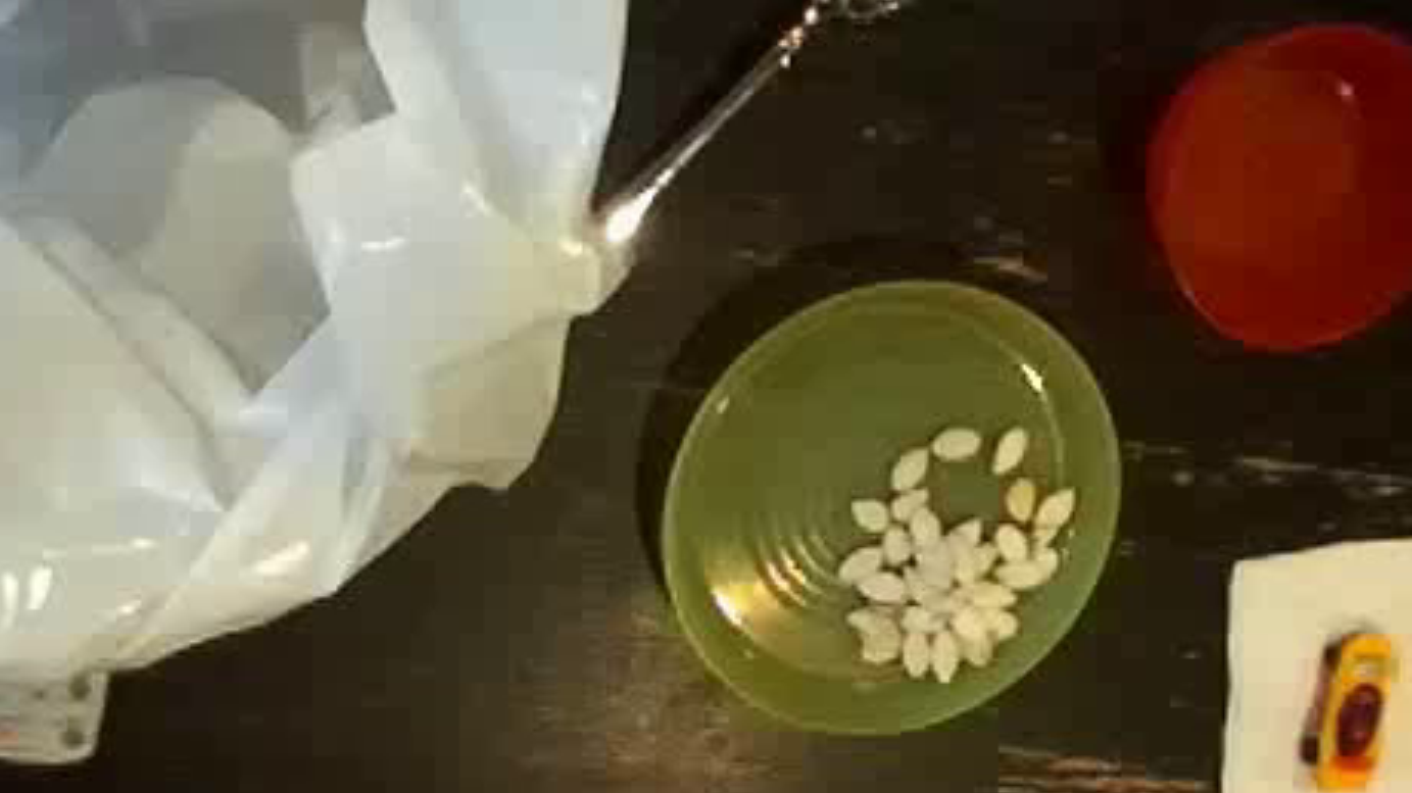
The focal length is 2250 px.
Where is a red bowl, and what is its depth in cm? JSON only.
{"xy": [1300, 163], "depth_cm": 86.0}
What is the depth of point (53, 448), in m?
0.503
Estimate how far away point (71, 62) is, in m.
0.683
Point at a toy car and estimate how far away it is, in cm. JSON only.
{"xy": [1355, 668], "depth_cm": 97.7}
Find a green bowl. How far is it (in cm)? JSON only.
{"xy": [905, 362], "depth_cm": 85.9}
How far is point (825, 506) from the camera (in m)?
0.875
